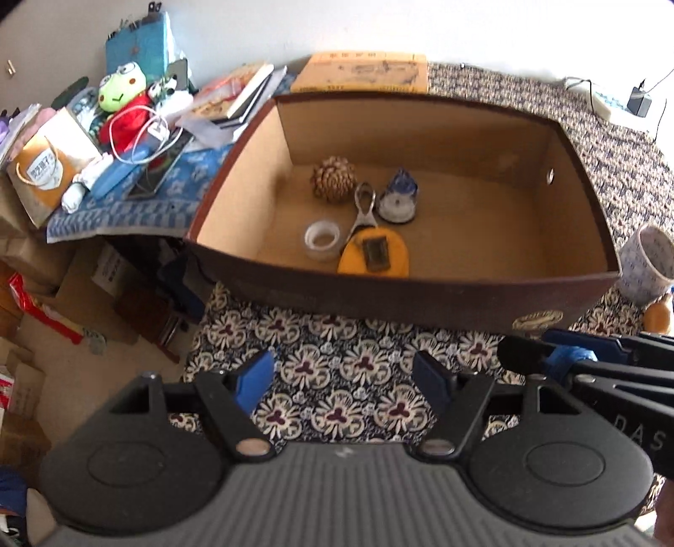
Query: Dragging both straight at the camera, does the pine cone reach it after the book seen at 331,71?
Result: No
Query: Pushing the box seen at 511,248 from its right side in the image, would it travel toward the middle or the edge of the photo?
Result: The middle
